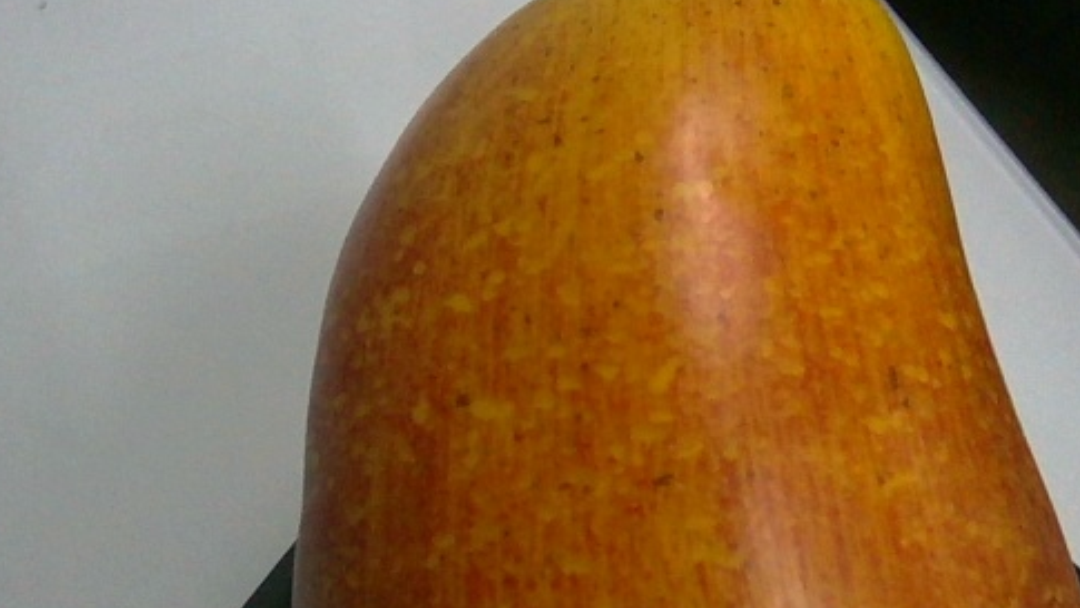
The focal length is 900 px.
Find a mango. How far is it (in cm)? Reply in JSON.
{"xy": [698, 410], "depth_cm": 5.5}
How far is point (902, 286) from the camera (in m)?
0.062
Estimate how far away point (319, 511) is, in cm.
6.3
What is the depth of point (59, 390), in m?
0.151
